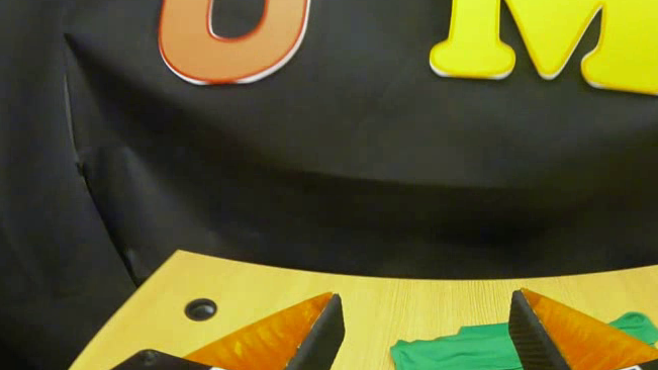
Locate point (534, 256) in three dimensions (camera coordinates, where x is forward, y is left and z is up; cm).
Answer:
(39.0, -28.9, -12.4)

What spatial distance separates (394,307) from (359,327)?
59 millimetres

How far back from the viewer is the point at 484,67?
0.965 feet

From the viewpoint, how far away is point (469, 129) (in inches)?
13.01

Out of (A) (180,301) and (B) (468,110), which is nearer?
(B) (468,110)

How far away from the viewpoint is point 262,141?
40.2 cm

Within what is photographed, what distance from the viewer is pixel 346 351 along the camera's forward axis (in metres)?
0.340

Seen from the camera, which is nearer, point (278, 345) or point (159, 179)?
point (278, 345)

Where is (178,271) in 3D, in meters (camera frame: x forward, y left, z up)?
(0.524, 0.283, -0.170)

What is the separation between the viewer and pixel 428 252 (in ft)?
1.367

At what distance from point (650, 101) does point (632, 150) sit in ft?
0.276

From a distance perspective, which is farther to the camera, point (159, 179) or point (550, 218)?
point (159, 179)

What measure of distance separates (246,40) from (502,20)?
30.8cm

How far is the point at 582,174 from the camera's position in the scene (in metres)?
0.320

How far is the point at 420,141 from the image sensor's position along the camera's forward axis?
34.8 cm

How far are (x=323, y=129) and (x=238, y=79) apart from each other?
0.461ft

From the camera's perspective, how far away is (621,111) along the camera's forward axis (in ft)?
0.887

